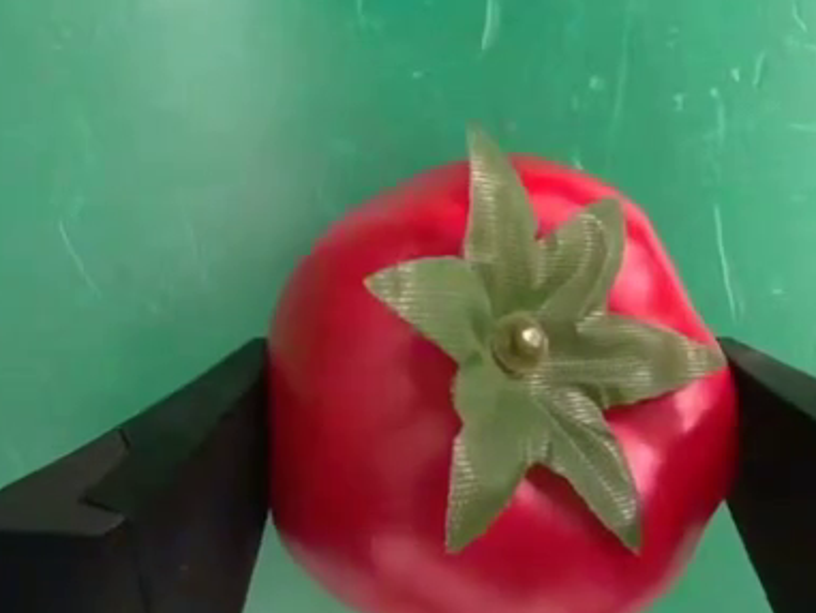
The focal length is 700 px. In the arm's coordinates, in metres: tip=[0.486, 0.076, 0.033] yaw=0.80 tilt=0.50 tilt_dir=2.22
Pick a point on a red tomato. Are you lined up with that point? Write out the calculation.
Red tomato: pixel (502, 404)
Spot straight below the gripper: (513, 378)
Gap right in the image ~ -0.007 m
Gap up in the image ~ -0.001 m
Image right, in the arm's axes = (cos(yaw), sin(yaw)) = (cos(0.80), sin(0.80)) = (0.697, 0.717)
Image up, in the arm's axes = (-sin(yaw), cos(yaw)) = (-0.717, 0.697)
Move = gap right * image right + gap up * image up = -0.007 * (0.697, 0.717) + (-0.001) * (-0.717, 0.697) = (-0.004, -0.006) m
Goal = tip + move = (0.486, 0.076) + (-0.004, -0.006) = (0.482, 0.070) m
Length of the move = sqrt((-0.004)**2 + (-0.006)**2) = 0.007 m
Lined up (within 0.02 m)? 0.007 < 0.02, so yes
